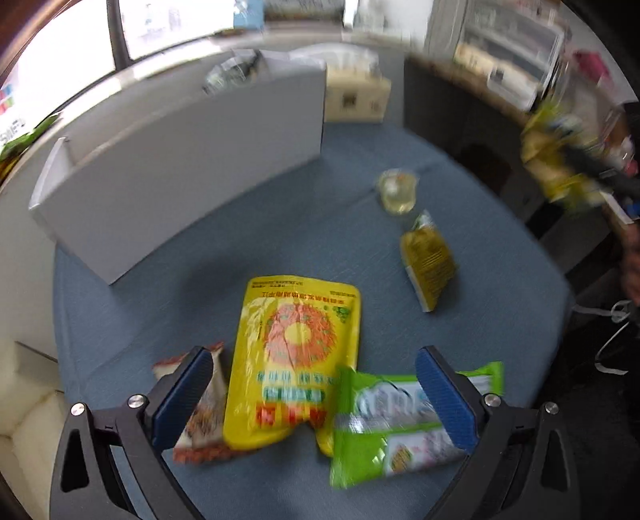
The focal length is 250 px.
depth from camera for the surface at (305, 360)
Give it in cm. 14.6
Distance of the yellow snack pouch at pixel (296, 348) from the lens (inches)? 6.0
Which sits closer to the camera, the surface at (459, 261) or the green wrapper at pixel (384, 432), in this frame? green wrapper at pixel (384, 432)
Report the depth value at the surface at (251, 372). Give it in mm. 144
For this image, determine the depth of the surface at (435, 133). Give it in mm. 797
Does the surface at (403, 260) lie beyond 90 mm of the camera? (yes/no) yes
